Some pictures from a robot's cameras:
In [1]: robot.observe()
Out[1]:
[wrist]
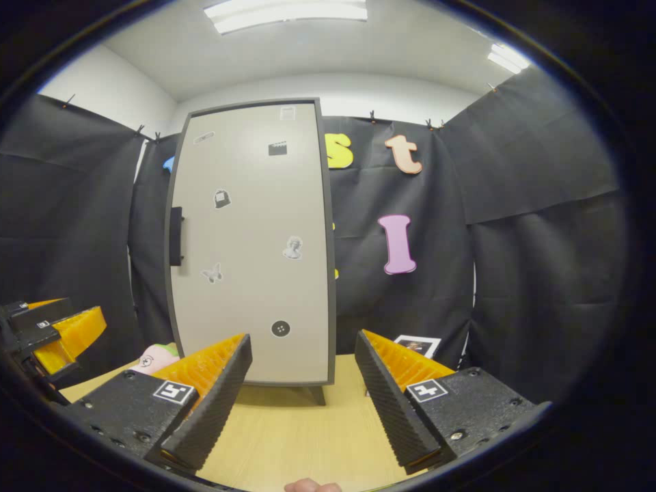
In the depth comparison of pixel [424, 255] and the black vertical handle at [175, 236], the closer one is the black vertical handle at [175, 236].
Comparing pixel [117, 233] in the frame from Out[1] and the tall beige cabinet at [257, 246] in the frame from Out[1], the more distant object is pixel [117, 233] in the frame from Out[1].
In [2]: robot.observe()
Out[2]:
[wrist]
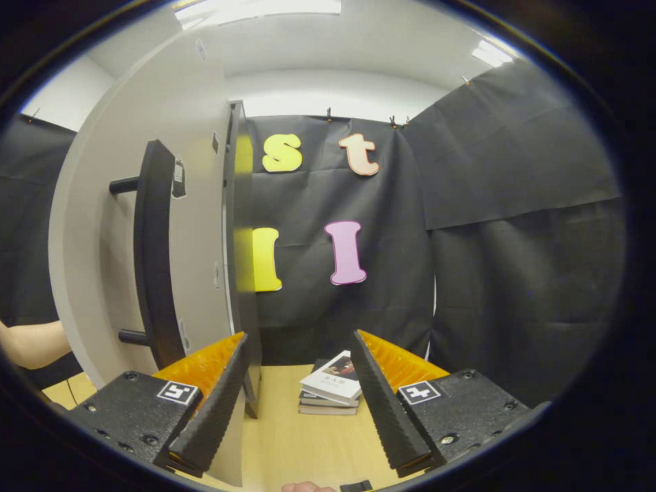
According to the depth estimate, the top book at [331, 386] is 51.6 cm from the camera.
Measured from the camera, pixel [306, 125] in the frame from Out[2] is 96.7 cm away.
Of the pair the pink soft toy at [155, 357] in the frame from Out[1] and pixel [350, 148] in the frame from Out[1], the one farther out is pixel [350, 148] in the frame from Out[1].
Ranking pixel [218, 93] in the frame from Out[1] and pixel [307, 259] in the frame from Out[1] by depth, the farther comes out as pixel [218, 93] in the frame from Out[1].
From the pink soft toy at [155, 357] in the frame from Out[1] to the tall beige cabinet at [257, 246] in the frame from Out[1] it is 57.0 cm.
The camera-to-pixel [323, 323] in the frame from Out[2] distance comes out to 91.0 cm.
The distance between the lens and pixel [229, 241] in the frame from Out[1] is 41.7 cm.
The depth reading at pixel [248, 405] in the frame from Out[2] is 39.9 cm.
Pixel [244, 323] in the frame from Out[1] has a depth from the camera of 40.8 cm.
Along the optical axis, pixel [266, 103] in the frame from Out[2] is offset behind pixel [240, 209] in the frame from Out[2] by 46.5 cm.
